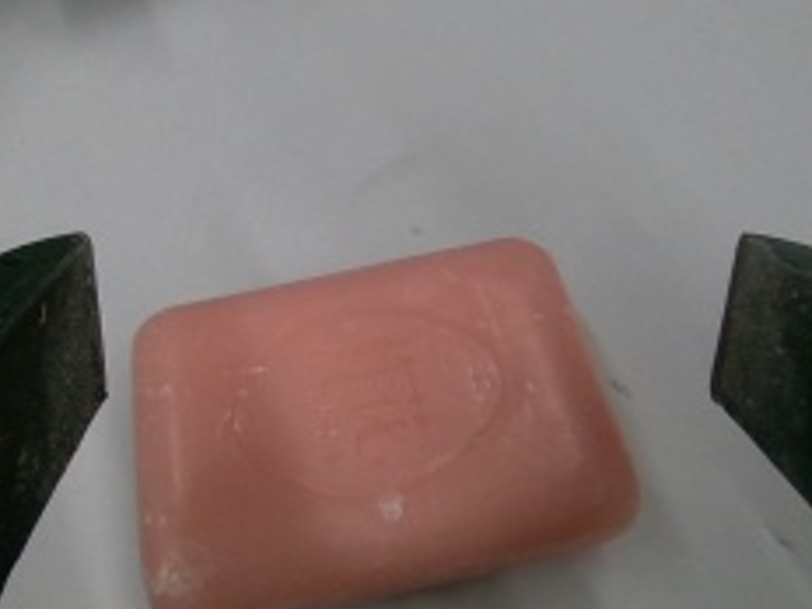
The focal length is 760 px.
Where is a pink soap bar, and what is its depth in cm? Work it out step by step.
Pixel: (379, 449)
Endpoints: (143, 481), (598, 385)
Size in the image = sqrt((598 - 143)^2 + (481 - 385)^2) = 465 px
Actual size: about 7.4 cm
Distance = focal length * actual size / size in the image = 760 * 7.4 / 465 = 12.1 cm
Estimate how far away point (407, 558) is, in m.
0.112
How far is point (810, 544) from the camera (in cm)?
12.9
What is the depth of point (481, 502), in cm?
11.3
